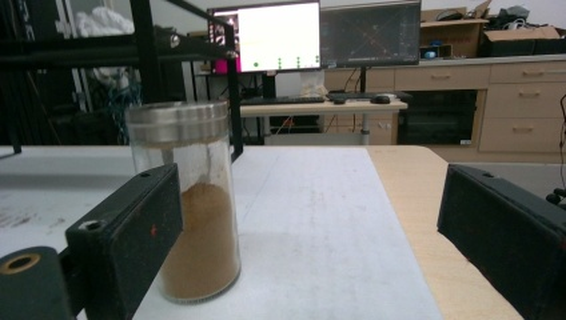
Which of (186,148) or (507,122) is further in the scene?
(507,122)

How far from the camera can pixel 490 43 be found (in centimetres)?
219.6

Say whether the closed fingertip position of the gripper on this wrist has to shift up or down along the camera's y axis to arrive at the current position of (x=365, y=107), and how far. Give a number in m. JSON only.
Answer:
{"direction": "up", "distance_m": 0.234}

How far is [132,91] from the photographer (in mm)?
2336

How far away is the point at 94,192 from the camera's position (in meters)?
0.308

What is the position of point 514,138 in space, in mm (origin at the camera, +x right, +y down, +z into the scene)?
(1815, -168, 2253)

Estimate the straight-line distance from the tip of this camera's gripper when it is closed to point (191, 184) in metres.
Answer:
0.057

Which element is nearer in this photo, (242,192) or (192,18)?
(242,192)

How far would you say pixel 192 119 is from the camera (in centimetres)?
12.7

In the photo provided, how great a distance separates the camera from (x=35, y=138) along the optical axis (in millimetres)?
1321

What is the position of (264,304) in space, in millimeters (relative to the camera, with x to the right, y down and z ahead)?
(-9, 75, 149)

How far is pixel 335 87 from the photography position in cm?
218.3

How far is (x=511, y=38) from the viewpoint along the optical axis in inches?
84.07

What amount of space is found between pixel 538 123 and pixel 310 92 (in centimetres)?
187.8

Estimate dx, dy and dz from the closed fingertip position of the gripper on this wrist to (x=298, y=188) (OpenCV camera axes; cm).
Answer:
(0.7, 2.4, 18.6)

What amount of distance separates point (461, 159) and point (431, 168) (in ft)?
7.792

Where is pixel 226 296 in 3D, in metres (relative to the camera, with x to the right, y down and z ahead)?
(-0.030, 0.074, 0.155)

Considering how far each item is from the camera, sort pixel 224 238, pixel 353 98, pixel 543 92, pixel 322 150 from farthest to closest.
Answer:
pixel 543 92, pixel 353 98, pixel 322 150, pixel 224 238

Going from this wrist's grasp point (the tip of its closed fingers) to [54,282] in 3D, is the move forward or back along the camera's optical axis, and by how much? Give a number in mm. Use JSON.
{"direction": "back", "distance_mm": 63}

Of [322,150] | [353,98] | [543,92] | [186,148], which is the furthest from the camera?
[543,92]

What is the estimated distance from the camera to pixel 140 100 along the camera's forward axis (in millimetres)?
2326

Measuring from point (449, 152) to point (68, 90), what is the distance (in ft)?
10.042

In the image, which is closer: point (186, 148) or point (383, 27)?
point (186, 148)

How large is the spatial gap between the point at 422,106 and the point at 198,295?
2.625 meters

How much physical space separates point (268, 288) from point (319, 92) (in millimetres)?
1542

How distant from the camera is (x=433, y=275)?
0.634 ft

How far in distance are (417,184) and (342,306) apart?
241 millimetres
